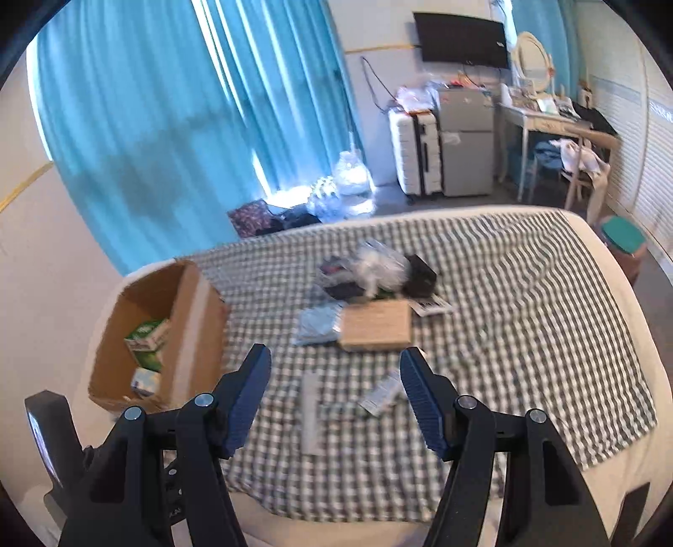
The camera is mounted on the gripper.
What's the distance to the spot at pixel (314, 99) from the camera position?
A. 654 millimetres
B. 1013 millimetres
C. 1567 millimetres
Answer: C
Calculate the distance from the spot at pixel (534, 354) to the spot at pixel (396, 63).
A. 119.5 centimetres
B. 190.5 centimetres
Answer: B
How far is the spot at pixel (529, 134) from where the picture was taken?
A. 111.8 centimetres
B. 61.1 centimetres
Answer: A
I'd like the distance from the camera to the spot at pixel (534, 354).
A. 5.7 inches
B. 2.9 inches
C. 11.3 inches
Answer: C
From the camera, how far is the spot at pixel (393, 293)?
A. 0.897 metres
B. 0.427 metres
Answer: B
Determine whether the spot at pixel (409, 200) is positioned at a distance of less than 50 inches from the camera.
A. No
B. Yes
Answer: A
